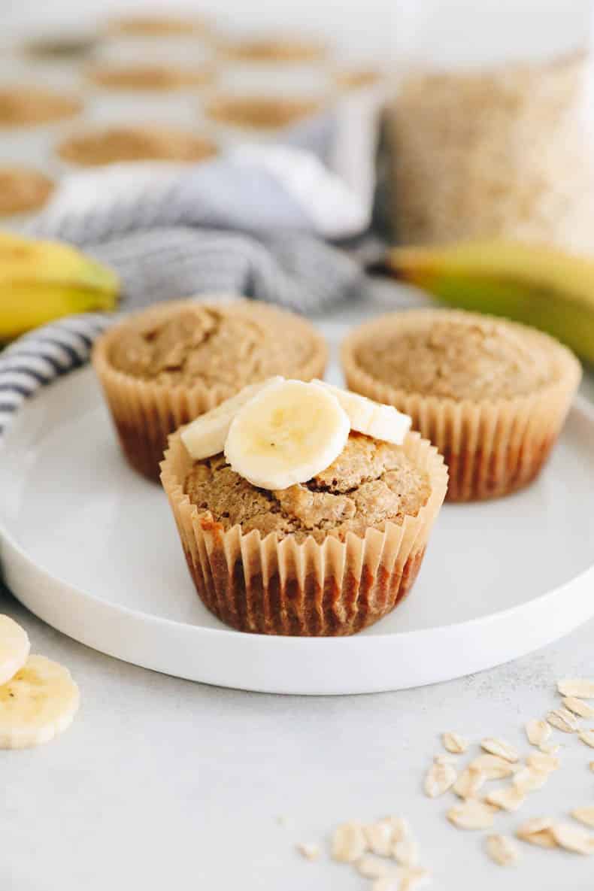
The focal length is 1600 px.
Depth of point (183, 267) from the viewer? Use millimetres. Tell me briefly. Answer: The camera sees point (183, 267) at a depth of 597mm.
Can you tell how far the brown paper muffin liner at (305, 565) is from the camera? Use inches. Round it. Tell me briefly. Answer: The brown paper muffin liner at (305, 565) is at a depth of 16in.
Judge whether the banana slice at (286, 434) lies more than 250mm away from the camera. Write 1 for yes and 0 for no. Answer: 1
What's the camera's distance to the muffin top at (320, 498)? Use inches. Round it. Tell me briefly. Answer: The muffin top at (320, 498) sits 16in from the camera.
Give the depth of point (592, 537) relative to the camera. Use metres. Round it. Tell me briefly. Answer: From the viewpoint of this photo, point (592, 537) is 0.46m away.
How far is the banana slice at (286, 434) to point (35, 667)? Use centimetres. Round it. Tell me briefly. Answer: A straight line from the banana slice at (286, 434) to point (35, 667) would be 9cm long.
